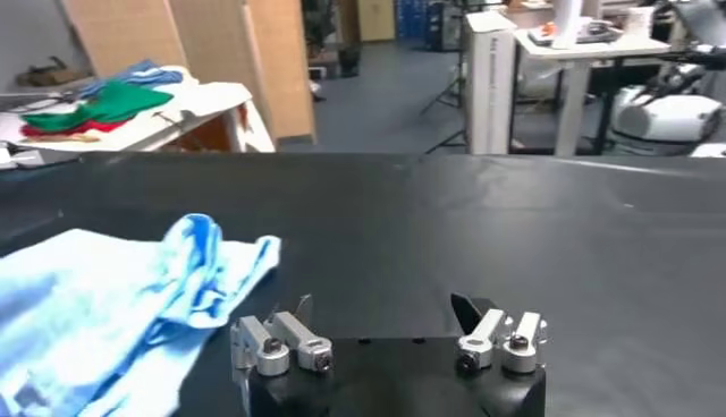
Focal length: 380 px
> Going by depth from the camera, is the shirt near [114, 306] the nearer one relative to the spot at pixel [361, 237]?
yep
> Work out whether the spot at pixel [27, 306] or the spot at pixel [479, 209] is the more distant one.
The spot at pixel [479, 209] is further.
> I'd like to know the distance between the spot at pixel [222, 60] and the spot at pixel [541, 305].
Straight line: 92.3 inches.
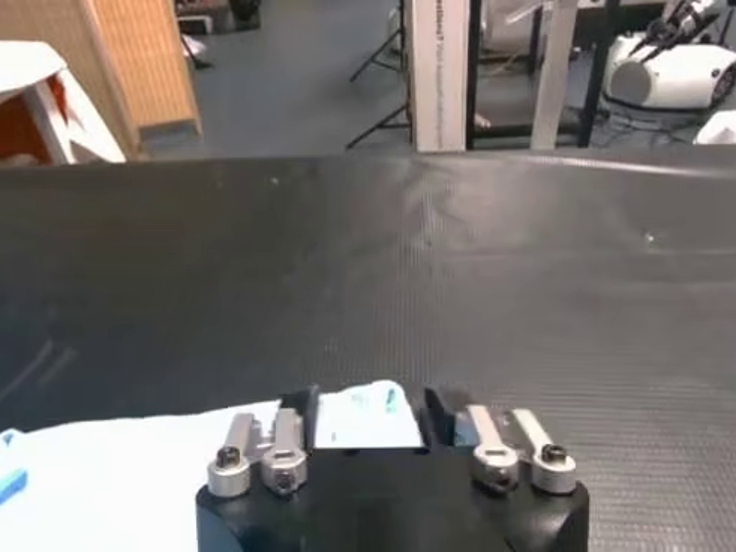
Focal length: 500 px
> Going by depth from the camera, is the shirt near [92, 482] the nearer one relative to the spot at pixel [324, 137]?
yep
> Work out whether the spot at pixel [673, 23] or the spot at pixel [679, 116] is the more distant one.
The spot at pixel [679, 116] is further.
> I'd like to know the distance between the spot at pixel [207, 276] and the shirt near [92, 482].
Straight line: 5.8 inches.
